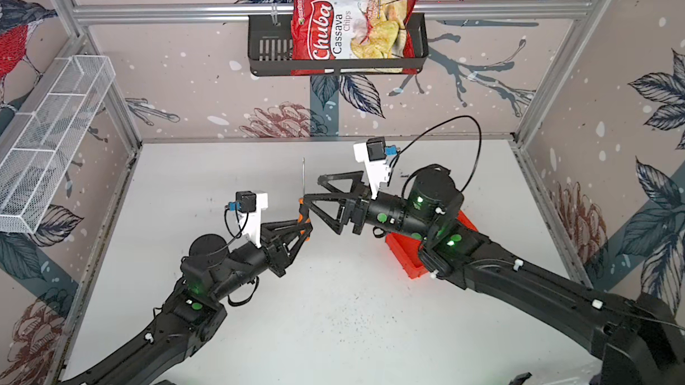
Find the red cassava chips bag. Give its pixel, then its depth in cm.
(343, 28), 88.8 cm
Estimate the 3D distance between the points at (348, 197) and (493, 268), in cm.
21.7
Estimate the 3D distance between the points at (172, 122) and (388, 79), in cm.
65.3
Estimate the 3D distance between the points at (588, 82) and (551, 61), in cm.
12.3
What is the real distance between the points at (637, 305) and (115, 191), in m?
1.181
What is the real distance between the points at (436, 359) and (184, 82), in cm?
92.4
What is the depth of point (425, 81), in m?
1.143
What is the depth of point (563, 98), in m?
1.104
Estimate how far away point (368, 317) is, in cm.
88.7
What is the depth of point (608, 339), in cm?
42.7
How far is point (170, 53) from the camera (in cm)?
105.5
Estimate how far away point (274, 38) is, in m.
0.963
